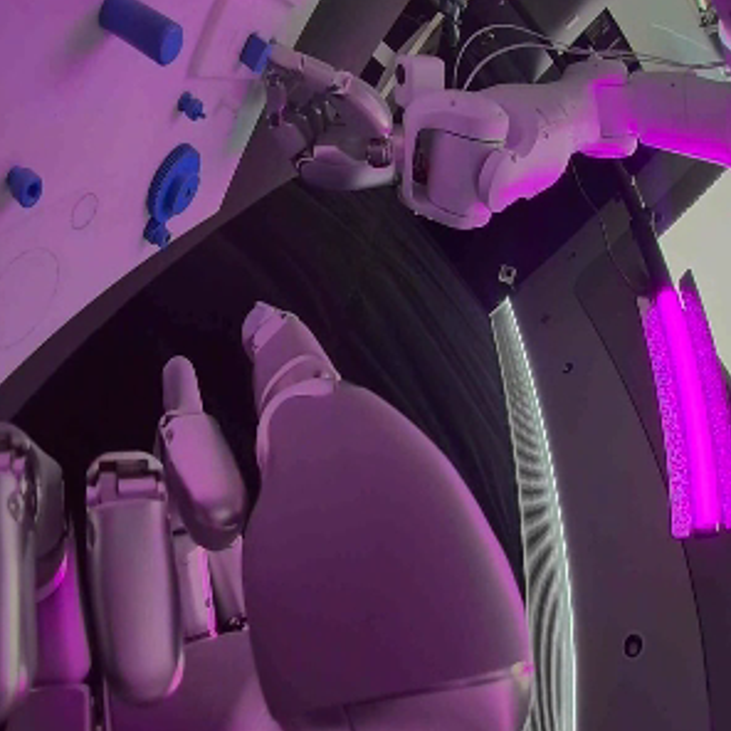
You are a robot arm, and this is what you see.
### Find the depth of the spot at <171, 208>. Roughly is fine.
0.25 m

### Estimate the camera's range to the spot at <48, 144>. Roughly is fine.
0.10 m

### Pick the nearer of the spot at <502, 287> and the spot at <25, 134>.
The spot at <25, 134>

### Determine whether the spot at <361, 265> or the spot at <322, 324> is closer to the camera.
The spot at <322, 324>

